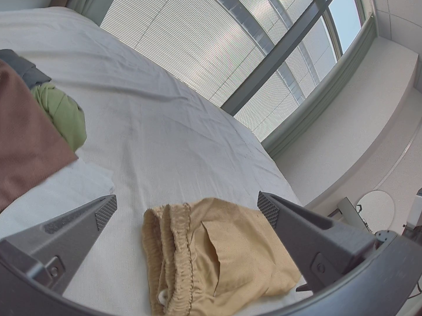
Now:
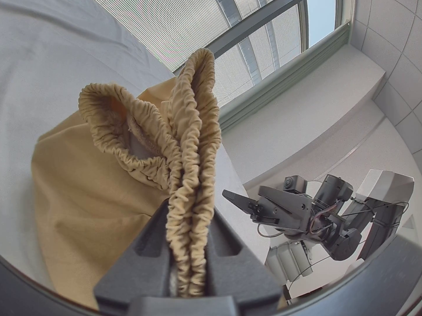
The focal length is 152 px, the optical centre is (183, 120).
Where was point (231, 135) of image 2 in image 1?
[285, 158]
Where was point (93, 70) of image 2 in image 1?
[178, 133]
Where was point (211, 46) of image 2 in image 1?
[251, 78]
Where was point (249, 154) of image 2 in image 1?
[305, 176]
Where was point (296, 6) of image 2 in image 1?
[321, 18]
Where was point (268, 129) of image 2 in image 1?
[320, 146]
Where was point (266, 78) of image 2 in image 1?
[310, 96]
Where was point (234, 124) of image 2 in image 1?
[287, 146]
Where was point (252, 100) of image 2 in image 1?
[299, 120]
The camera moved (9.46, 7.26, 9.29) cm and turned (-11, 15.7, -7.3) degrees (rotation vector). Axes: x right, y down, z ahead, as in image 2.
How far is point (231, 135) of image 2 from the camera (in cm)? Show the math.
Same point in image 1: (285, 158)
Lens distortion: too large to triangulate
Depth ~ 207.9 cm
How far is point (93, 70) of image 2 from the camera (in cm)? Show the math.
Same point in image 1: (178, 133)
Lens distortion: too large to triangulate
Depth ~ 35.0 cm
